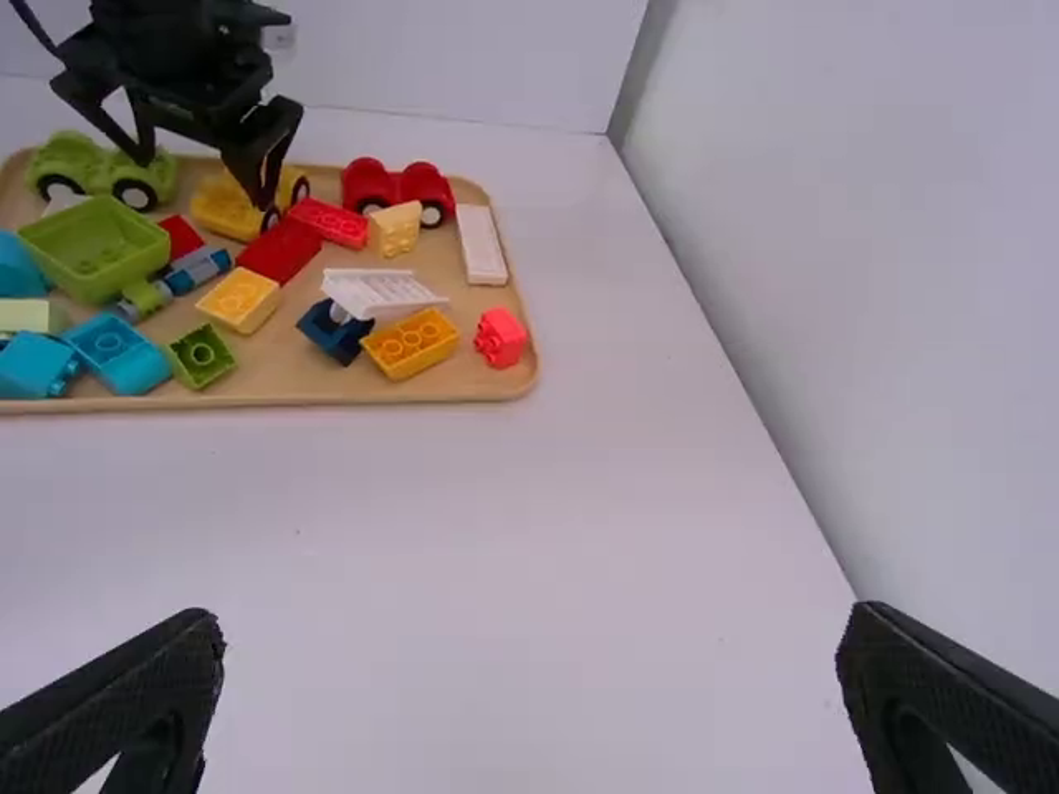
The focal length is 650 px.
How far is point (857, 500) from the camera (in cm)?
45.9
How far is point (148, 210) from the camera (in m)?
0.497
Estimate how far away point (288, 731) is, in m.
0.304
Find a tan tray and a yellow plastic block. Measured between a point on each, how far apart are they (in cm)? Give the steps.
Tan tray: pixel (285, 371), depth: about 43.3 cm
Yellow plastic block: pixel (417, 343), depth: about 45.4 cm
Difference in the image plane: about 8.8 cm
Depth difference = 45.4 - 43.3 = 2.1 cm
Straight-line distance = sqrt(difference in the image plane^2 + depth difference^2) = sqrt(8.8^2 + 2.1^2) = 9.0 cm
